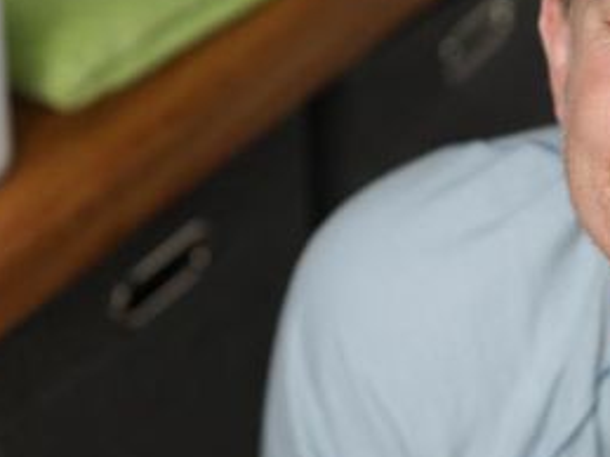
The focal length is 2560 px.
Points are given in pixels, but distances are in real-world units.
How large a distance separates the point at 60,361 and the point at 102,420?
9 cm

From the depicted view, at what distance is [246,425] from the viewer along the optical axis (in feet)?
6.50

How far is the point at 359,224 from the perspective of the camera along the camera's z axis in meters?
1.50

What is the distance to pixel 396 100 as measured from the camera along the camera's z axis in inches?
76.6

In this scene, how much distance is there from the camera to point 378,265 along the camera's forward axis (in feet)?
4.87

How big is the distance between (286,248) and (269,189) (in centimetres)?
7

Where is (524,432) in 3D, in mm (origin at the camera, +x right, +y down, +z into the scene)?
(125, 116, 1457)

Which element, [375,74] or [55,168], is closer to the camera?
[55,168]

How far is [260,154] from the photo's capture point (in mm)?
1819

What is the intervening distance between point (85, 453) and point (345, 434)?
318 millimetres

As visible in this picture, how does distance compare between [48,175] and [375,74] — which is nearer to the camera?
[48,175]

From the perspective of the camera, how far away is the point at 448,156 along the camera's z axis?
5.01 ft

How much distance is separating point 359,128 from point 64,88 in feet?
1.16

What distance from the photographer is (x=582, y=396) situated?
4.74ft

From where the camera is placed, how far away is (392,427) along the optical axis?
150cm

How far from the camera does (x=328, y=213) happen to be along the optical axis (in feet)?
6.51

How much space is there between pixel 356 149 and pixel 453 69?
0.11 metres

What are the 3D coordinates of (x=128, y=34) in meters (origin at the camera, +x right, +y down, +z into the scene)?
(-0.11, -0.12, 1.64)

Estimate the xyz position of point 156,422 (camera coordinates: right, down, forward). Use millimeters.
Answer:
(-106, 139, 1855)

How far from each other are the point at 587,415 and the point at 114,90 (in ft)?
1.32
